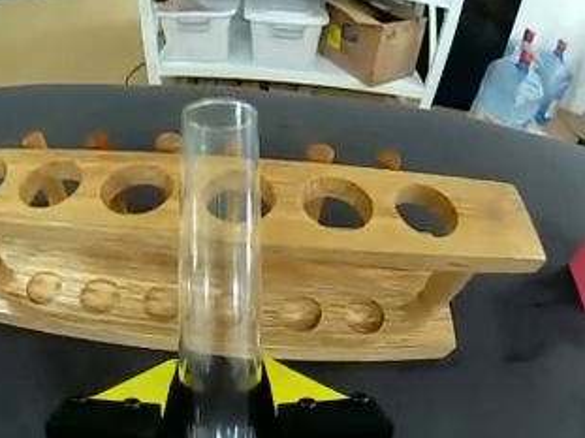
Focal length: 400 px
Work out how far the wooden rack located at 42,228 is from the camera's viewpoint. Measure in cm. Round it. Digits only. 10
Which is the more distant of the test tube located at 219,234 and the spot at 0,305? spot at 0,305
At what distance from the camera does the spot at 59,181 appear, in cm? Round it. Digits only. 12
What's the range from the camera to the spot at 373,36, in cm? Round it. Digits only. 132
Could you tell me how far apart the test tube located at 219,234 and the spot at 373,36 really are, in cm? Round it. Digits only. 143
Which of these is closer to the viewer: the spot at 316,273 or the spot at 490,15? spot at 316,273
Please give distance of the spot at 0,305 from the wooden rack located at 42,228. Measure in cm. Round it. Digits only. 9
